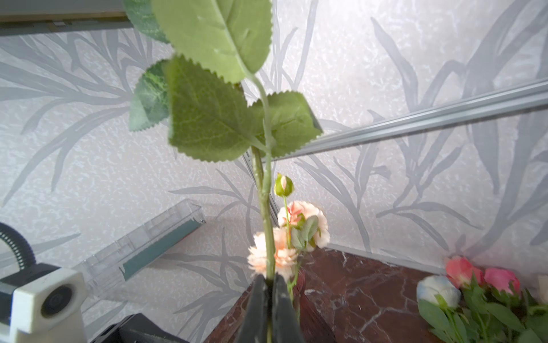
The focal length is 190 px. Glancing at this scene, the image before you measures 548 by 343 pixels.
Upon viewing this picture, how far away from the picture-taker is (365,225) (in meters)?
0.629

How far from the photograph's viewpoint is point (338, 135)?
1.661ft

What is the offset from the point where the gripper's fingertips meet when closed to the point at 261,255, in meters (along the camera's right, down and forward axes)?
(-0.005, 0.049, 0.154)

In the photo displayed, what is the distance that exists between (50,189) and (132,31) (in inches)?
19.74

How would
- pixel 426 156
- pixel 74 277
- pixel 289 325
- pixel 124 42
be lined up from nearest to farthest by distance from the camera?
pixel 289 325, pixel 74 277, pixel 426 156, pixel 124 42

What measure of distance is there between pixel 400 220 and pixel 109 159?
0.856 metres

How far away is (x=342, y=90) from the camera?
1.593 feet

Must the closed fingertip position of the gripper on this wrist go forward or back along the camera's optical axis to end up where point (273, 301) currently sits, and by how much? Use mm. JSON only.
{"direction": "back", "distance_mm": 19}

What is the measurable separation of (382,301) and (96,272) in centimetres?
77.4

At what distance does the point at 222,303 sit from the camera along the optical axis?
0.753 m

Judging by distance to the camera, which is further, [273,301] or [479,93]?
[479,93]

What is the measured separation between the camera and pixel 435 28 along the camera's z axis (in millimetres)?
337

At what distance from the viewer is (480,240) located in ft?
1.433

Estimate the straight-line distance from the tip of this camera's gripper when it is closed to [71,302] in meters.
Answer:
0.177

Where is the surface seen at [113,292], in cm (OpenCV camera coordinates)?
(-44.1, 32.2, 55.4)

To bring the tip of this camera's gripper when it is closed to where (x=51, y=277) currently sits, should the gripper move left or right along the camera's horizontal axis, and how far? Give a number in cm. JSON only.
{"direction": "left", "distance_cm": 16.5}

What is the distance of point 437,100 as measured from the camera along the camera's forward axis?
1.241ft

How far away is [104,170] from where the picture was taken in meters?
0.559

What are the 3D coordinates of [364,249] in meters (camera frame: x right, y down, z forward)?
(0.343, 0.250, 0.674)

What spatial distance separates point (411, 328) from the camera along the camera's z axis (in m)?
0.428

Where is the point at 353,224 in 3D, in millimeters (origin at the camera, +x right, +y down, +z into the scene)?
(297, 165, 659)

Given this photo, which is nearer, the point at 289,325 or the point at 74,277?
the point at 289,325

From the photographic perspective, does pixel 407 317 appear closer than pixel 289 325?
No

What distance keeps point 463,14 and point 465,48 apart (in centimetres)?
4.8

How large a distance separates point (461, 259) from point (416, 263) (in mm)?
117

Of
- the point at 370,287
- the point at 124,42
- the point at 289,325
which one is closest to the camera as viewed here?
the point at 289,325

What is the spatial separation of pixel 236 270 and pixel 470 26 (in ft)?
2.948
